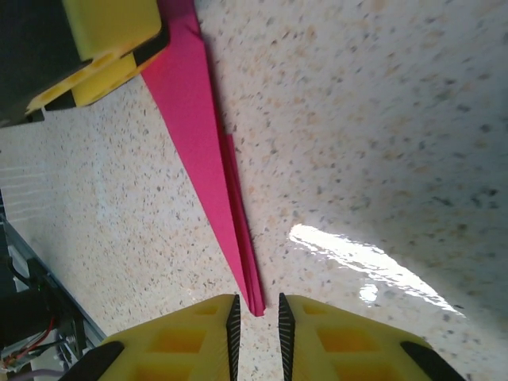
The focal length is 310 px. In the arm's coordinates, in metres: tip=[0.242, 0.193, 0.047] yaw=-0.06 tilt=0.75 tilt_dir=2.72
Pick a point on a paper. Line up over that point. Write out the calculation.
Paper: at (177, 79)
Spot straight below the gripper: (328, 262)
Error right in the image ≈ -0.089 m
Error up in the image ≈ 0.077 m
Image right, in the arm's axes = (cos(yaw), sin(yaw)) = (cos(-0.06), sin(-0.06)) = (0.998, -0.060)
Image up, in the arm's axes = (-sin(yaw), cos(yaw)) = (0.060, 0.998)
Move = error right × image right + error up × image up = -0.089 × (0.998, -0.060) + 0.077 × (0.060, 0.998) = (-0.084, 0.082) m
Target = tip + move = (0.242, 0.193) + (-0.084, 0.082) = (0.158, 0.275) m
Length of the move = √((-0.084)² + 0.082²) = 0.117 m
Already lined up (within 0.02 m)? 0.117 ≥ 0.02, so no
